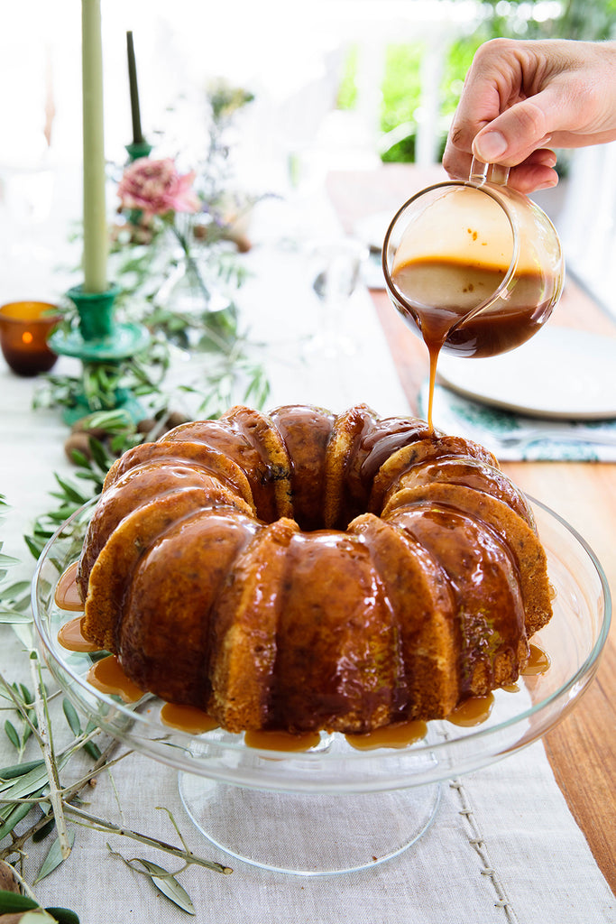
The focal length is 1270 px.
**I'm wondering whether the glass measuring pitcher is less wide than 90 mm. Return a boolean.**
False

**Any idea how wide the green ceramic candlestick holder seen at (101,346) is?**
95 mm.

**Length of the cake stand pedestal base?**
137 mm.

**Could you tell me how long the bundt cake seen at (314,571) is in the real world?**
259 mm.

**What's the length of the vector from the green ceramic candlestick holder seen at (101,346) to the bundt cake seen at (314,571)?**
430 mm.

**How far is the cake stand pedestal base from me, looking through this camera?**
739 mm.

